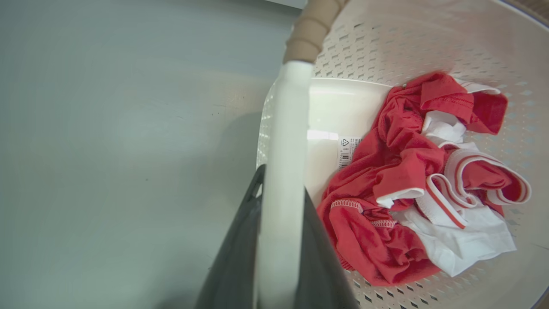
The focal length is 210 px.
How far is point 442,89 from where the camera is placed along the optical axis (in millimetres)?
191

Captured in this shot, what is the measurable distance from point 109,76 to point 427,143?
0.28 metres

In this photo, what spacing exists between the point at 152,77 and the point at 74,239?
0.17 m

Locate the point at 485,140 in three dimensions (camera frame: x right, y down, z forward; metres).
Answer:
(0.220, -0.023, 0.210)

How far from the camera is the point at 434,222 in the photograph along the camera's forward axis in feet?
0.57

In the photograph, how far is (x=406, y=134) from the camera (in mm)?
191

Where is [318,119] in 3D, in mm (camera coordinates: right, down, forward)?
(45, -45, 217)

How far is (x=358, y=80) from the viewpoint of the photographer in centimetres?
20.6

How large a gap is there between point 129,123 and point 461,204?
303mm

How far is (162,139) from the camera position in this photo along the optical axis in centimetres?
19.3

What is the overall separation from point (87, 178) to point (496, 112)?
15.17 inches

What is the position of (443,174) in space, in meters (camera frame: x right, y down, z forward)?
(0.150, 0.010, 0.183)

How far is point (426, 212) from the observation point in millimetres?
176

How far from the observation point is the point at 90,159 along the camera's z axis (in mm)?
179

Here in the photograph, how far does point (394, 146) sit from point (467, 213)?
86 mm

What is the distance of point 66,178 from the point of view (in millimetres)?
179

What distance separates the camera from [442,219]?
0.571 ft

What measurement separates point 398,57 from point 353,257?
17.5 cm
